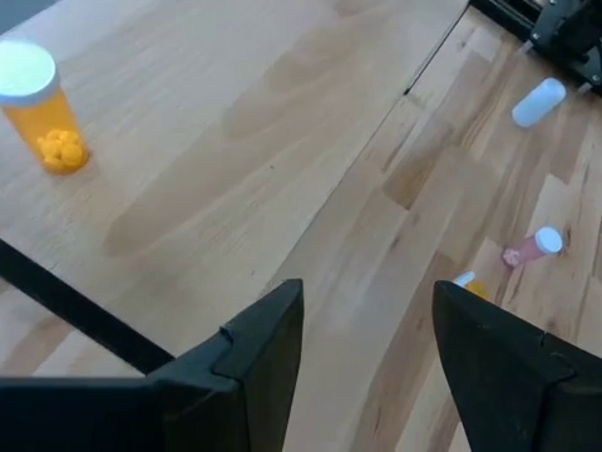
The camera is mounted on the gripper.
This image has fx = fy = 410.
What is the range offset of pixel (492, 247) behind pixel (139, 151)? Relative to pixel (139, 151), pixel (492, 247) is further back by 0.201 m.
So how far away from us is pixel (169, 303) in this picture? Pixel (169, 303) is at a depth of 0.198 m.
If you stretched a string from pixel (148, 276) straight to pixel (207, 126), how long would it be? The distance from pixel (148, 276) to pixel (207, 126) is 0.092 m.
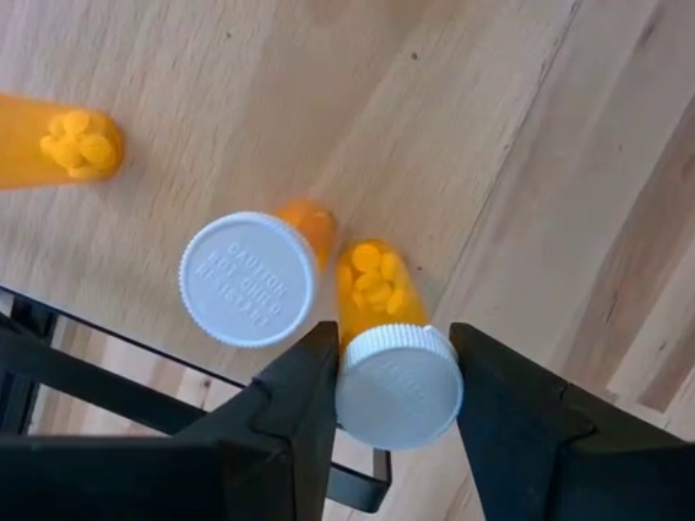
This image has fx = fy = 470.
What is the range offset of pixel (446, 458) behind pixel (58, 379)? Relative to pixel (58, 379), pixel (446, 458) is further back by 0.199 m.
So how far away from us is pixel (348, 106) in this picture? Pixel (348, 106) is at a depth of 0.140 m.
If you stretched a string from pixel (191, 158) straight to pixel (471, 190), how long would it be? The distance from pixel (191, 158) to pixel (471, 190) is 0.087 m.
